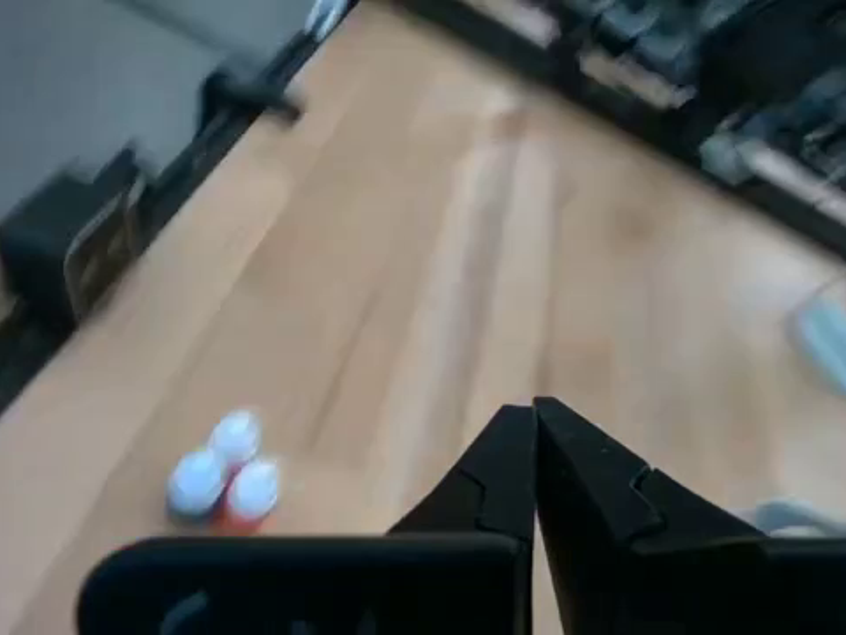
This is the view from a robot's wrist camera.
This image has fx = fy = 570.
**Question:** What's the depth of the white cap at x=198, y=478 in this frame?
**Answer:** 7.7 in.

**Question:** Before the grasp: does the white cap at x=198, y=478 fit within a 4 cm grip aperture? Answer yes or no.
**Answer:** Yes.

